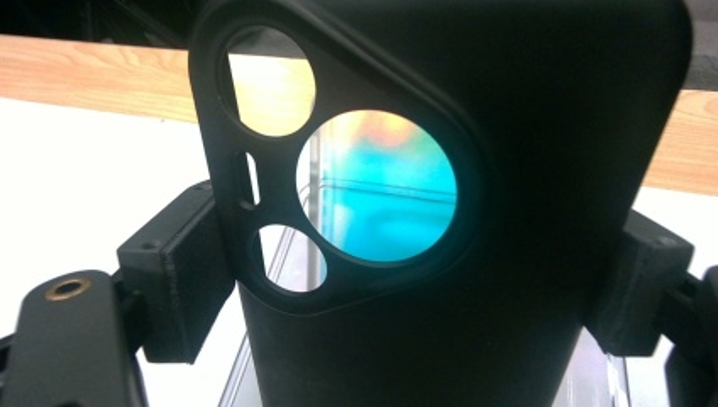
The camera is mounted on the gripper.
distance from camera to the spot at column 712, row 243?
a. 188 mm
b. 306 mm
a
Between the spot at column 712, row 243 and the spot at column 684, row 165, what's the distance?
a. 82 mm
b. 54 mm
b
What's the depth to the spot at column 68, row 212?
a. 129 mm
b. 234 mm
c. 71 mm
b
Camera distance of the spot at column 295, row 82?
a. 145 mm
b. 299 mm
b
